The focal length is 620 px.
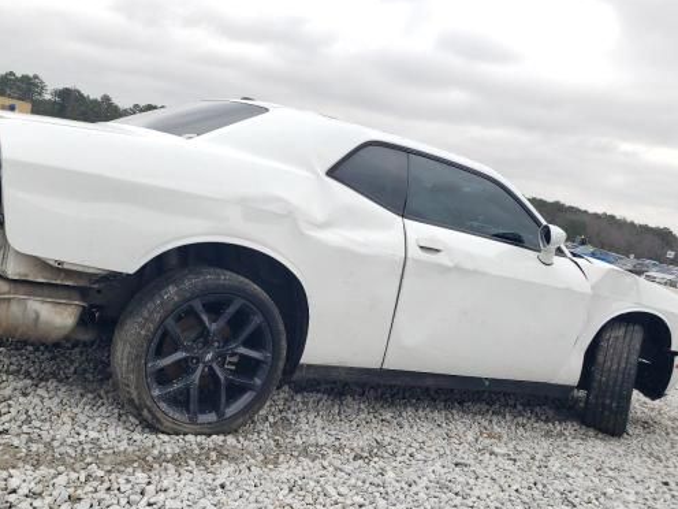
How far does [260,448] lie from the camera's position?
297cm

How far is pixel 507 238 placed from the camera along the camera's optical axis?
3.80 metres

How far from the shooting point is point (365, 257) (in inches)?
123

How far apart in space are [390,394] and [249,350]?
1513mm

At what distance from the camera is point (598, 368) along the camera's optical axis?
4.19 metres

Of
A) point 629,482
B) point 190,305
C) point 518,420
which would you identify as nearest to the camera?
point 190,305

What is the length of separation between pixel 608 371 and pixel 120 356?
318 cm

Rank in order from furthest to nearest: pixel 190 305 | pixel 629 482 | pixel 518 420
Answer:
1. pixel 518 420
2. pixel 629 482
3. pixel 190 305

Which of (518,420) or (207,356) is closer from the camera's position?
(207,356)

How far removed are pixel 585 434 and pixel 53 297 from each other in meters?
3.54

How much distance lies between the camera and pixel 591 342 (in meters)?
4.20

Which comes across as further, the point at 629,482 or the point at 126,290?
the point at 629,482

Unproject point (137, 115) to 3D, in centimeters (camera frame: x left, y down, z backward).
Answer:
(125, -86, -383)

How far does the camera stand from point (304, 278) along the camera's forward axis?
3005 mm

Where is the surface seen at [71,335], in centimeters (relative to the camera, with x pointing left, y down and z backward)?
(122, 37, -276)

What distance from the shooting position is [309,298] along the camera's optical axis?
305 centimetres

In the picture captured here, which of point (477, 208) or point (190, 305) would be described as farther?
point (477, 208)

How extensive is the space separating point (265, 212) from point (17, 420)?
1442 mm

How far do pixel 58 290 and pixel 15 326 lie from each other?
222 millimetres

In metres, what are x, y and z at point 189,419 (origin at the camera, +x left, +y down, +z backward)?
(0.70, 0.77, -2.85)

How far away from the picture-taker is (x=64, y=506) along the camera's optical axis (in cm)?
216

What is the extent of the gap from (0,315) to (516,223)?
2891mm

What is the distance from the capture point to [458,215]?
143 inches
